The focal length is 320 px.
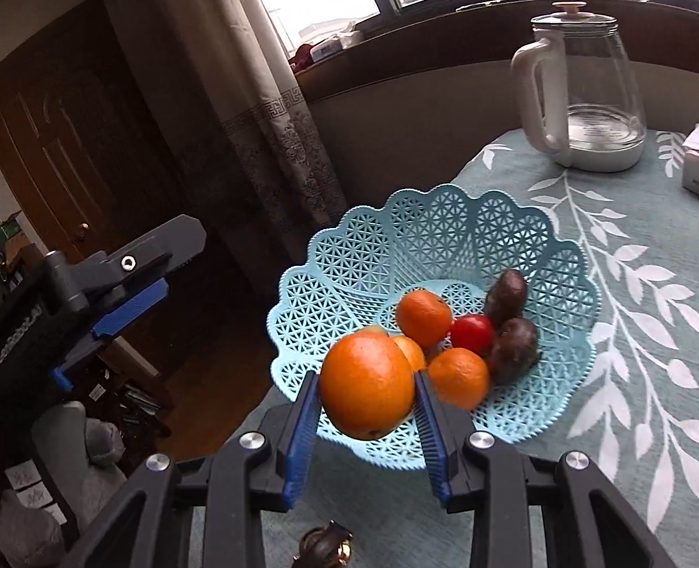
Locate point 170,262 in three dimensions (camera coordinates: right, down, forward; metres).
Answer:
(-0.071, -0.009, 0.114)

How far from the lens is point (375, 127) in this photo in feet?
2.58

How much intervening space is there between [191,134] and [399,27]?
92.2 cm

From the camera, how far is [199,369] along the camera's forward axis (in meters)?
1.58

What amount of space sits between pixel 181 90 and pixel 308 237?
81.2cm

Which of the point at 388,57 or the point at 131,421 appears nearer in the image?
the point at 388,57

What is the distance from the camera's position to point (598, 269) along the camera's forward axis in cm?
20.3

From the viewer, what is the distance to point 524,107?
267 mm

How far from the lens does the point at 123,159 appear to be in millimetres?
1151

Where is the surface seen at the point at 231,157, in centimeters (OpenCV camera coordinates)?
(-47.7, -50.6, 116.7)

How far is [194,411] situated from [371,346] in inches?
62.28

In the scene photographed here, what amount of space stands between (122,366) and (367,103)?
155.5 centimetres

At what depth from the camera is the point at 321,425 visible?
0.16 m

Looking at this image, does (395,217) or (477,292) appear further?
(395,217)

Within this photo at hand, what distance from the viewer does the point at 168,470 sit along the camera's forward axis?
0.06 meters

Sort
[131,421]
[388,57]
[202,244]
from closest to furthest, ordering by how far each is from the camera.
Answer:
[202,244], [388,57], [131,421]

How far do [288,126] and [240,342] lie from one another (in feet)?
3.75

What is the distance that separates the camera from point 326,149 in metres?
0.98

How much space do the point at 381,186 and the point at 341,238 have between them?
726mm

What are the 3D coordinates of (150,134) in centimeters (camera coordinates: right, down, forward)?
(-93.4, -69.9, 118.1)

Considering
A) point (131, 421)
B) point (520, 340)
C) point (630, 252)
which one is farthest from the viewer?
point (131, 421)

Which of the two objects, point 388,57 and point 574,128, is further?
point 388,57

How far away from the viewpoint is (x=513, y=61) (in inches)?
9.45
